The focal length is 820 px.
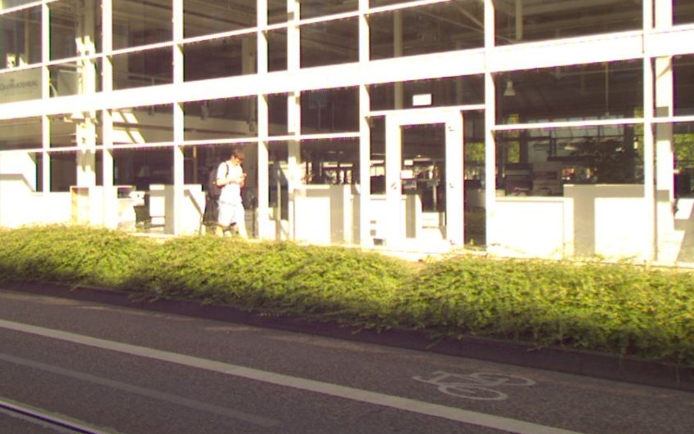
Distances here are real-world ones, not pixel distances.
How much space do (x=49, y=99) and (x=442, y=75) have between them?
9.75m

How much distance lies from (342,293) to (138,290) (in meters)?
2.86

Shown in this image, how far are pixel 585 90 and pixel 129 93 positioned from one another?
20.9 metres

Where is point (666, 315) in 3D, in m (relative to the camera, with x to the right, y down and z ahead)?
(2.39, 0.71, 6.76)

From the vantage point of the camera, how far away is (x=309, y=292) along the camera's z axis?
8384 mm

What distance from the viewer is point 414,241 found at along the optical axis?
13.3 m

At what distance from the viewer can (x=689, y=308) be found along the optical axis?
674cm

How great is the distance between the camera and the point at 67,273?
1057 centimetres

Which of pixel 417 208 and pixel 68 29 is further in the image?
pixel 68 29

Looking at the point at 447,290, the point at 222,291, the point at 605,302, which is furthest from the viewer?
the point at 222,291

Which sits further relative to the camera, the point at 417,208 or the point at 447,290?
the point at 417,208

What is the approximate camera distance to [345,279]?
8488 millimetres

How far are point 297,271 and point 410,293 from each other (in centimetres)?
138

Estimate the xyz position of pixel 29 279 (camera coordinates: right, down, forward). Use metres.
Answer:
(-4.38, 0.86, 10.81)

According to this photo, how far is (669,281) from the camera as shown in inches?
276

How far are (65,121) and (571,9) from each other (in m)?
15.8

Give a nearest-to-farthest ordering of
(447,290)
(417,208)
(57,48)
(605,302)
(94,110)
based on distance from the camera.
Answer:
1. (605,302)
2. (447,290)
3. (417,208)
4. (94,110)
5. (57,48)

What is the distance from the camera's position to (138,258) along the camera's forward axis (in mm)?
10454

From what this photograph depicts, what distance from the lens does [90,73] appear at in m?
19.0

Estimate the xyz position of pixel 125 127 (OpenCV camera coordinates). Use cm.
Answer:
(-594, -233, 2117)

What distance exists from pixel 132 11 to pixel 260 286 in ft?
45.8

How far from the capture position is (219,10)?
75.2ft

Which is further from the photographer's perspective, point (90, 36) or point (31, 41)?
point (31, 41)
